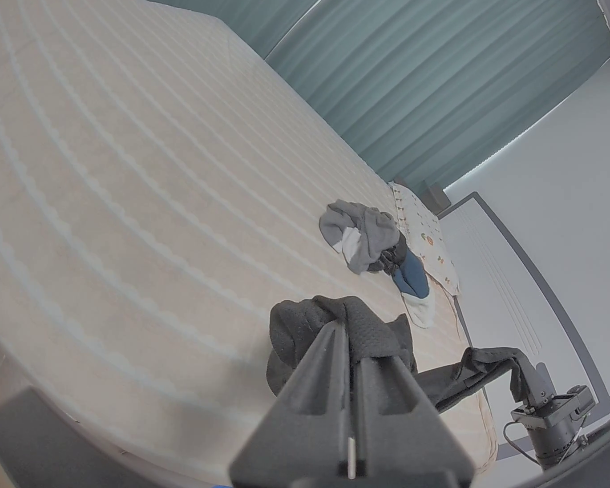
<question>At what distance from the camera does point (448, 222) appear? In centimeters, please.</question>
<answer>136.4</answer>
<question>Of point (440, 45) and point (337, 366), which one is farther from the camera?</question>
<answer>point (440, 45)</answer>
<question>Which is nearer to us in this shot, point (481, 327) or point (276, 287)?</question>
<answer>point (276, 287)</answer>
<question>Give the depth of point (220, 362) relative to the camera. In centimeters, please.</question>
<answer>28.7</answer>
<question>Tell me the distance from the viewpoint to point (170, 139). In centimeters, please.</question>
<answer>39.6</answer>
